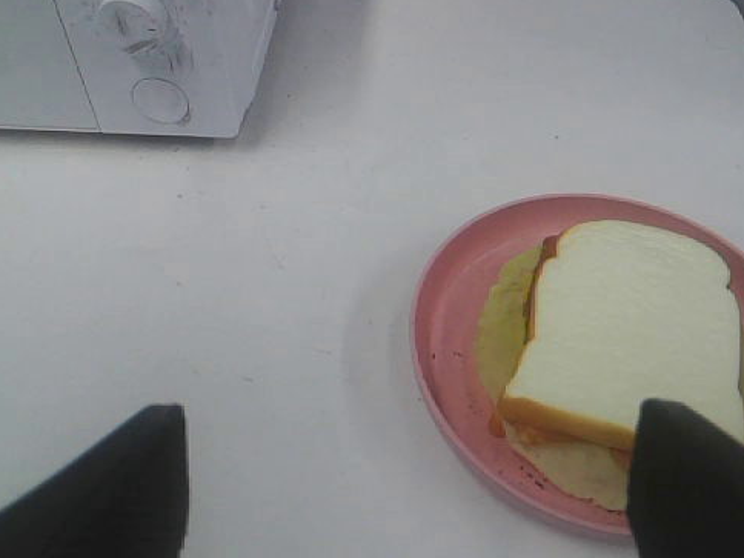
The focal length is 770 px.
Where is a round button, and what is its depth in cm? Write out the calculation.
Position in the image: (159, 99)
Opposite edges: (132, 101), (188, 101)
Span in pixels = 188 - 132 = 56 px
Real span ≈ 3.6 cm
Distance from the camera = focal length · real span / span in pixels = 770 · 3.6 / 56 = 49.5 cm
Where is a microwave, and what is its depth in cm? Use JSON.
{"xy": [66, 25], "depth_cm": 45.9}
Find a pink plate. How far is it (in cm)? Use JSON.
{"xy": [460, 275], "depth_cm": 44.0}
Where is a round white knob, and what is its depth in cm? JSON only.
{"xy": [131, 11], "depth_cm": 43.2}
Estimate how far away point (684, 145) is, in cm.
54.8
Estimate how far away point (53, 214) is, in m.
0.490
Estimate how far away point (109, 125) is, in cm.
51.4
